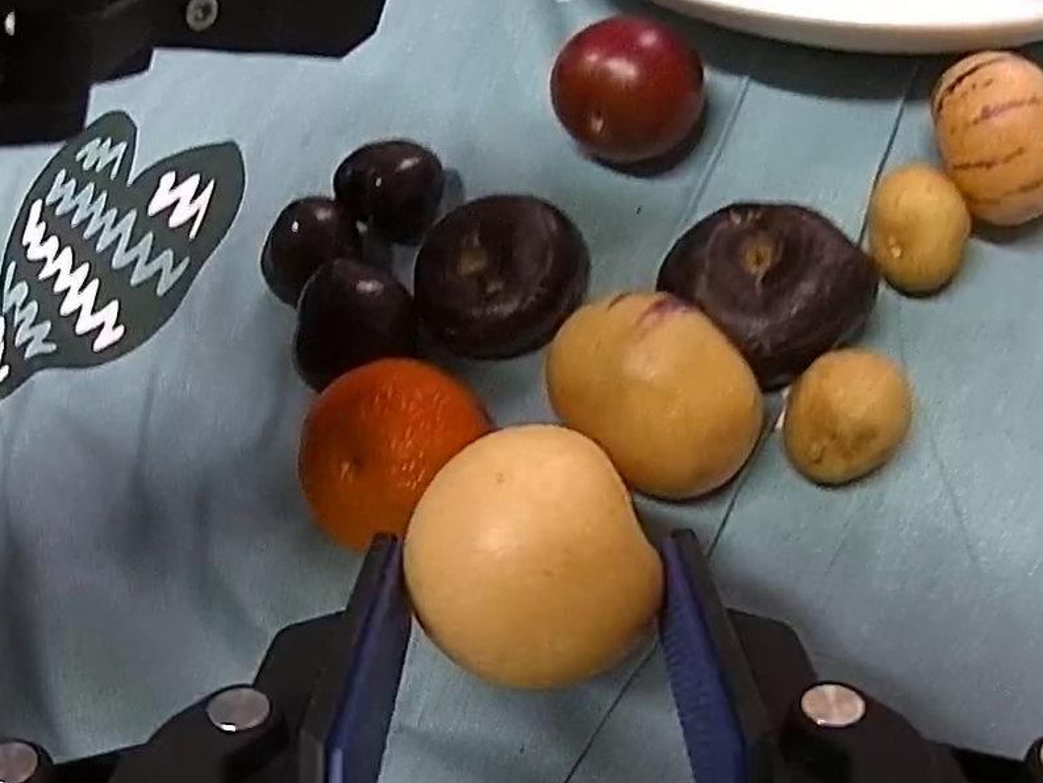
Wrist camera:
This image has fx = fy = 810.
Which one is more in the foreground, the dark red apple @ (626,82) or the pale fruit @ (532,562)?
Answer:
pale fruit
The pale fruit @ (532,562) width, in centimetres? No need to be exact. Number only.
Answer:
3
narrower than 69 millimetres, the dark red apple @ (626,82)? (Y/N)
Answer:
Y.
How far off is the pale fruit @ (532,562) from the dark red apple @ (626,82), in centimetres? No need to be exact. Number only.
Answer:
13
